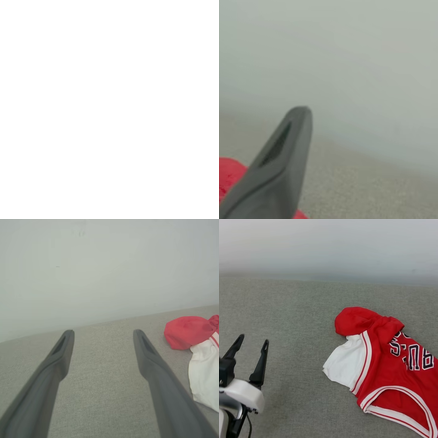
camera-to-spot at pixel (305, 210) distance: 35.0cm
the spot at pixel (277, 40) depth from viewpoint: 64.6cm
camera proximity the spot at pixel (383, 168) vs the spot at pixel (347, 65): the spot at pixel (383, 168)
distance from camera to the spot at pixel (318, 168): 41.5cm
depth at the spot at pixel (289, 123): 10.3cm
